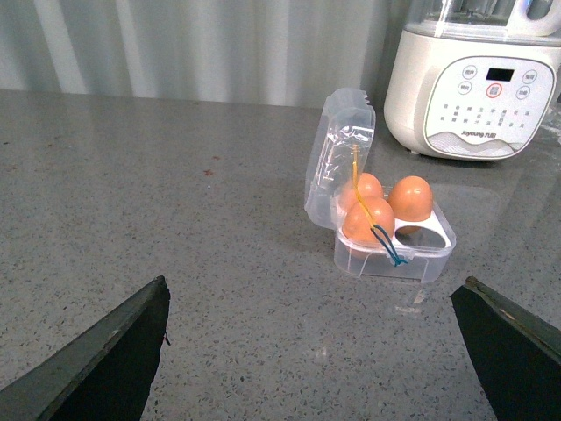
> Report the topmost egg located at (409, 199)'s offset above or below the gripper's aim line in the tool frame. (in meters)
0.07m down
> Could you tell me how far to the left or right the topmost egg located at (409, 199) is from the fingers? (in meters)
0.11m to the right
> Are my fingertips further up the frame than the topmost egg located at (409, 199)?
no
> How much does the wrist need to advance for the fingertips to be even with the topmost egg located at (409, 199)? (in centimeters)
20cm
